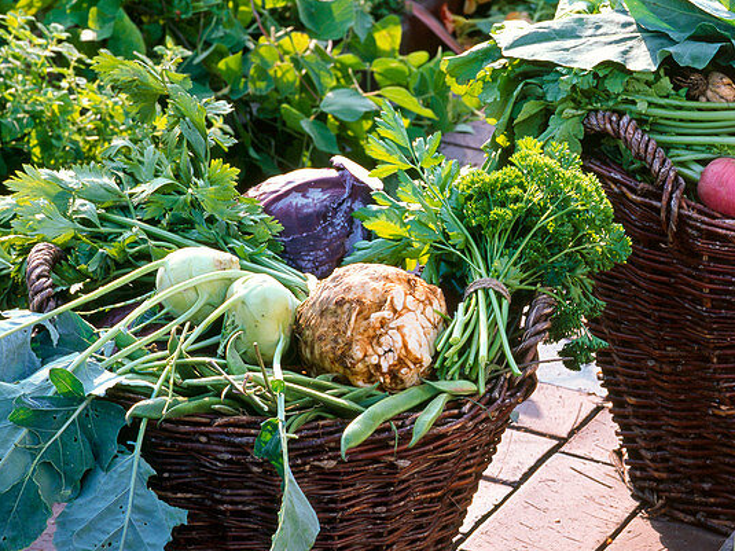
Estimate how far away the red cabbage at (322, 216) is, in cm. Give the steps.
Edges: (282, 241), (381, 181)
Actual span ≈ 20.3 cm
Span in the image = sqrt((381 - 282)^2 + (241 - 181)^2) = 116 px
Focal length ≈ 1540 px
Distance from the camera = focal length * actual span / span in the image = 1540 * 20.3 / 116 = 269.5 cm
